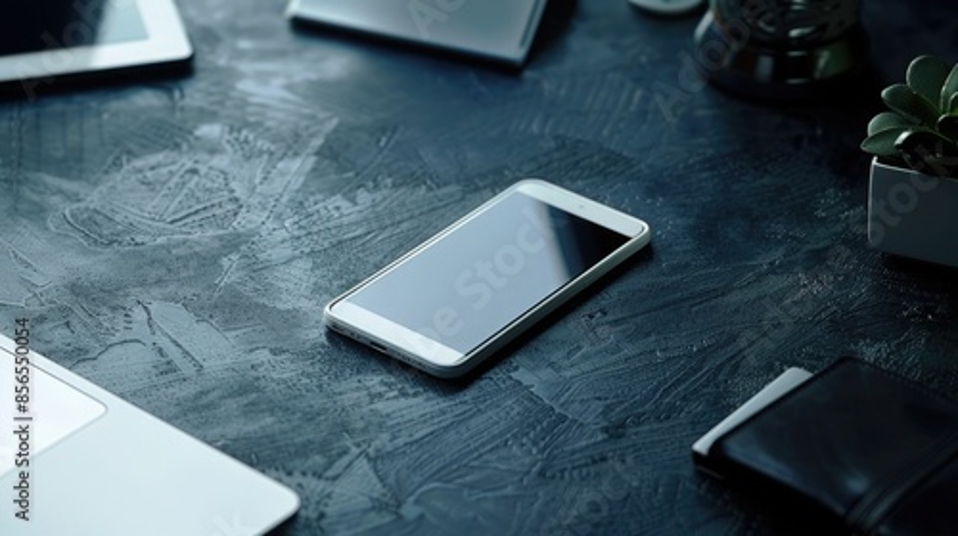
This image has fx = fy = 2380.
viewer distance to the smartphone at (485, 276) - 95.1 centimetres
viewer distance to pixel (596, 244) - 97.0 centimetres
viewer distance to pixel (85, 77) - 110.0 centimetres
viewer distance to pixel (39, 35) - 110.4 centimetres
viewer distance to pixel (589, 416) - 89.3 centimetres
